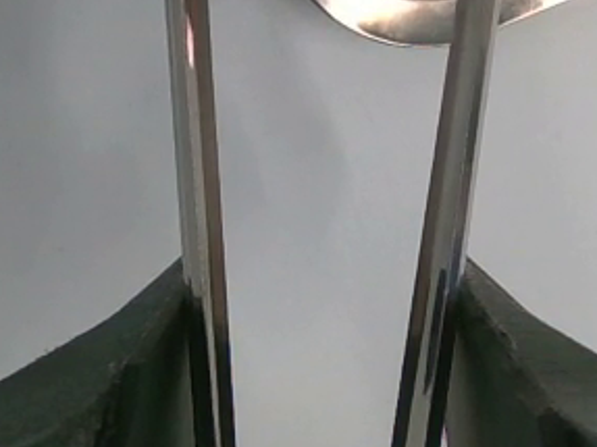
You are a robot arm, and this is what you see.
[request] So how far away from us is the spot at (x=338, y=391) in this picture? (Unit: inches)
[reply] Around 8.7 in.
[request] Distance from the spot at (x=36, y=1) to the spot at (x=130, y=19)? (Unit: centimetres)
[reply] Around 2.0 cm.
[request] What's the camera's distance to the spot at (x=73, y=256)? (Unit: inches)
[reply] Around 7.6 in.
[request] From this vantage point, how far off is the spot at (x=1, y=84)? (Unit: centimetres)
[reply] Around 17.6 cm.
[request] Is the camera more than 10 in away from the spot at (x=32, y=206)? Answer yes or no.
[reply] No.
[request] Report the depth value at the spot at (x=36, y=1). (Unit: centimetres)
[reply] Around 17.1 cm.
